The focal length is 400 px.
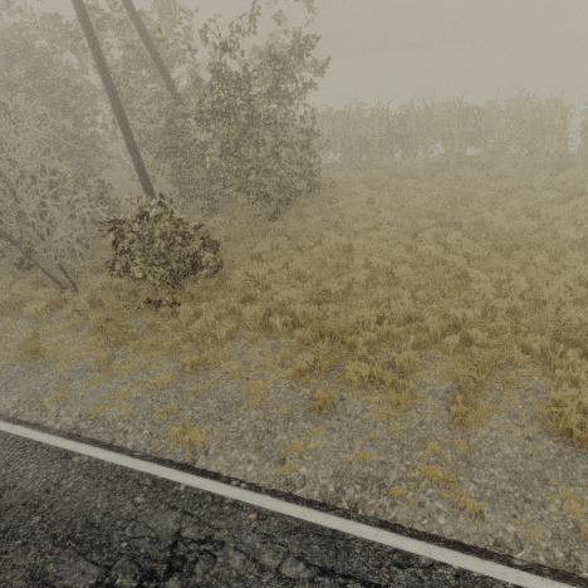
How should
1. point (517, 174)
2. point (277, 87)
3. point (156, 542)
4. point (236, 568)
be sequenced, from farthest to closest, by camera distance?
point (517, 174), point (277, 87), point (156, 542), point (236, 568)

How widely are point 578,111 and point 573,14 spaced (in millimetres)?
29239

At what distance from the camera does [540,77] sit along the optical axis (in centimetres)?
2332

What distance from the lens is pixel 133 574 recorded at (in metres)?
5.16

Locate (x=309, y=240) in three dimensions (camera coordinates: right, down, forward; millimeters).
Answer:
(500, -1518, 11831)

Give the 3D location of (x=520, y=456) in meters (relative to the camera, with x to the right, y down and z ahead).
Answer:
(3.33, 2.39, 5.52)

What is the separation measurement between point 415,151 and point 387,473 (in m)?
13.9

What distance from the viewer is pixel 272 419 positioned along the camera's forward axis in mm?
7027

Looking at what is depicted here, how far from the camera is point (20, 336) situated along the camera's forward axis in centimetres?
1088

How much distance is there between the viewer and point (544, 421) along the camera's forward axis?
19.3ft

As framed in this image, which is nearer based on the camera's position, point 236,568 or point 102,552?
point 236,568

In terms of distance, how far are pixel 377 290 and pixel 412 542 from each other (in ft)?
17.6

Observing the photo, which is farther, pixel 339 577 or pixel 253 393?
pixel 253 393

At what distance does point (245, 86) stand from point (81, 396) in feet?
26.8

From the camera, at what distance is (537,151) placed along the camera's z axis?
13.0 metres

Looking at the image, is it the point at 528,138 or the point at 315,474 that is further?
the point at 528,138

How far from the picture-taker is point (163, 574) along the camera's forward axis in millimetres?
5085

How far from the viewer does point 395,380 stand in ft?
22.8

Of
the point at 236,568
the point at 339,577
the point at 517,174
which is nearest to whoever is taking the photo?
the point at 339,577

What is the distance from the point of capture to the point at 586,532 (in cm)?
445

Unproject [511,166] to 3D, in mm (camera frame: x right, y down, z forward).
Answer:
(7326, -4233, 13237)

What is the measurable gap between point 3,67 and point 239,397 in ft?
53.6
